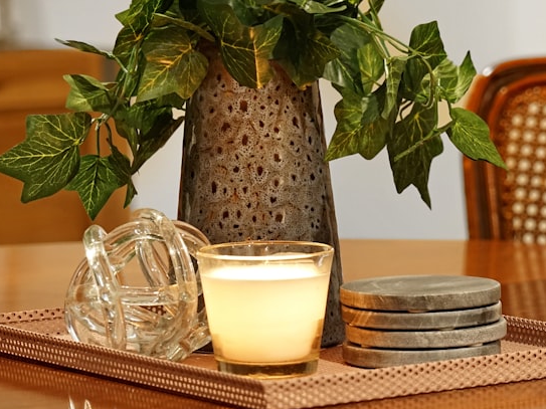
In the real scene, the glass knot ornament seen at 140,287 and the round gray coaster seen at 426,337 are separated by 0.19 m, point to point.
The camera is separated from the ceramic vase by 1.39 m.
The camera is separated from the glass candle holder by 1.26 m.
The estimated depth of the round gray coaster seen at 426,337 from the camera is 1.28 m.
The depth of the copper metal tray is 1.23 m.
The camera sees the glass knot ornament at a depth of 1.34 m.
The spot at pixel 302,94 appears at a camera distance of 1.41 m.
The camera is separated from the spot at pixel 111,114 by 1.40 m.
